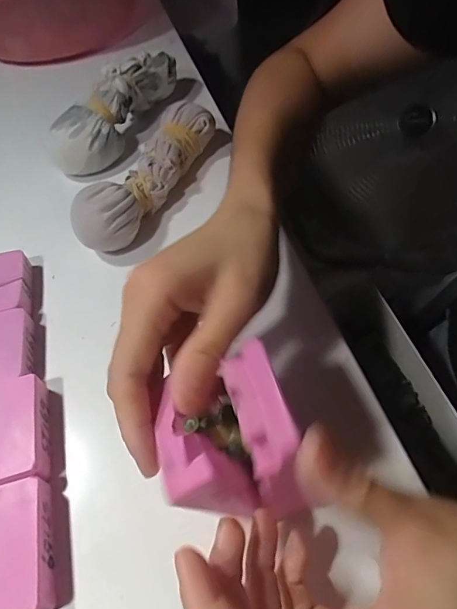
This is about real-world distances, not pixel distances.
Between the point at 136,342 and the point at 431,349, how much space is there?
12.09 inches

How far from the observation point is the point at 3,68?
516 mm

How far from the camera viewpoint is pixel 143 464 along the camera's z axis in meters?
0.181

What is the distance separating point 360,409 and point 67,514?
0.167 m

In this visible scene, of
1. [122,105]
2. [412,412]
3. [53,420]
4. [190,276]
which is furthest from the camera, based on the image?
[122,105]

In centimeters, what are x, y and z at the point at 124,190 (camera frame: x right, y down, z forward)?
(-7.6, -8.3, 31.8)

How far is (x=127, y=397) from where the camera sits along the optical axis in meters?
0.175

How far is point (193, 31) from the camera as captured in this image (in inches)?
25.05

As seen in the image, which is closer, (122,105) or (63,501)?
(63,501)

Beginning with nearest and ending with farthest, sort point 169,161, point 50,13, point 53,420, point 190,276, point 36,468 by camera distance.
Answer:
point 190,276
point 36,468
point 53,420
point 169,161
point 50,13

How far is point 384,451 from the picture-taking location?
0.229 metres

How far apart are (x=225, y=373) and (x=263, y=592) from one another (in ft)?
0.280

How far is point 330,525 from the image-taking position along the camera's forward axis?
212 mm

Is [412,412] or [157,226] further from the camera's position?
[157,226]

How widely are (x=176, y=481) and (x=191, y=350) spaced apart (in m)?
0.050

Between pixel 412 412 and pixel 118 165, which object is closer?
pixel 412 412

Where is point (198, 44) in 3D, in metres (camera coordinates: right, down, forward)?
(-0.044, -0.380, 0.635)

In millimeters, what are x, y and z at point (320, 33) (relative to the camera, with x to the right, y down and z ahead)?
(67, -197, 316)

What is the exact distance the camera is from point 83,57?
51.2 centimetres

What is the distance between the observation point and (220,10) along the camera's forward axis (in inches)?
26.62

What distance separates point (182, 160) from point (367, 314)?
7.72 inches

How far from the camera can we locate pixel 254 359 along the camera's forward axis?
18.1 centimetres
